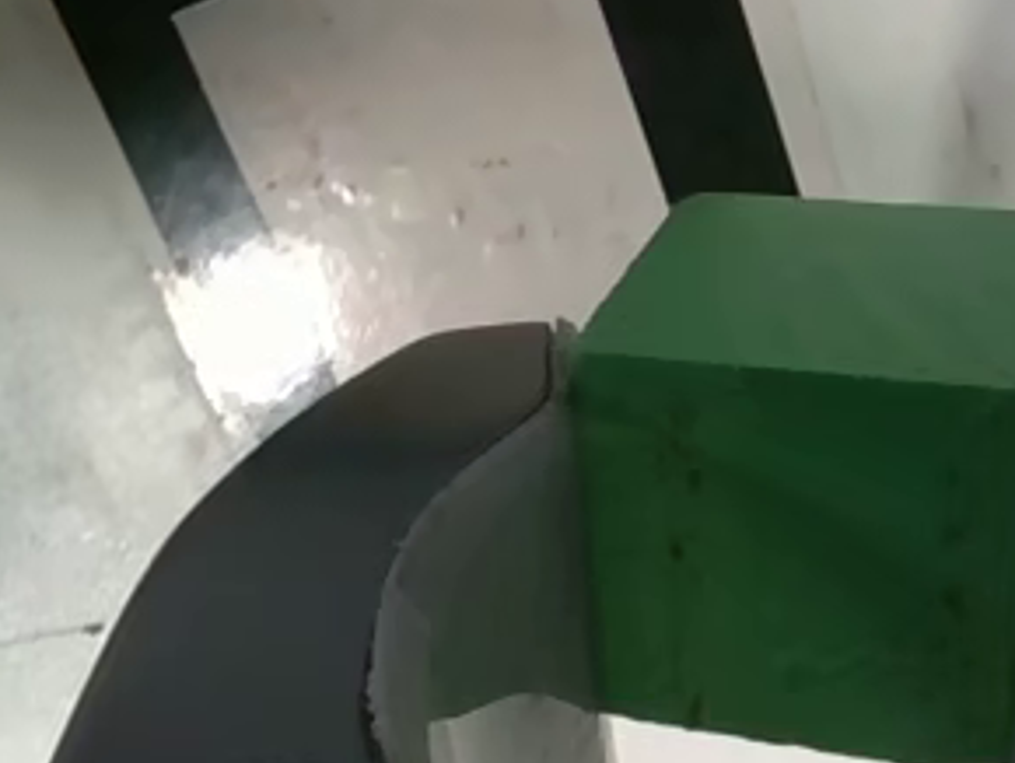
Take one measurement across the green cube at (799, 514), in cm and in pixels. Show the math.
Physical size ≈ 4.9 cm
Edges: (771, 740), (838, 205)
Apparent size = √((838 - 771)² + (740 - 205)²) = 539 px
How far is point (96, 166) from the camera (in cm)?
21.1
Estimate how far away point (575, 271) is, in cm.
19.8
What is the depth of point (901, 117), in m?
0.18
